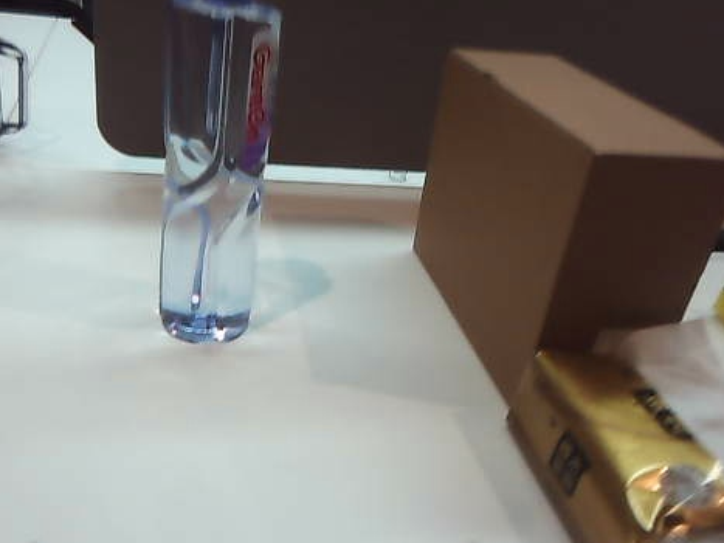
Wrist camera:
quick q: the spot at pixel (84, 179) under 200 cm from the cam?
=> yep
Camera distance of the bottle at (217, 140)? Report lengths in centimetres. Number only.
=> 40.4
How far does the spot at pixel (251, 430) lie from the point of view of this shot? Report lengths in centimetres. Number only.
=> 39.9
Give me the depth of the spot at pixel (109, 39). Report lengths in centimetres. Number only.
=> 62.1
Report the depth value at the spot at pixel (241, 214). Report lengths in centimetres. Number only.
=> 43.4
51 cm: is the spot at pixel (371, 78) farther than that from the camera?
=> yep
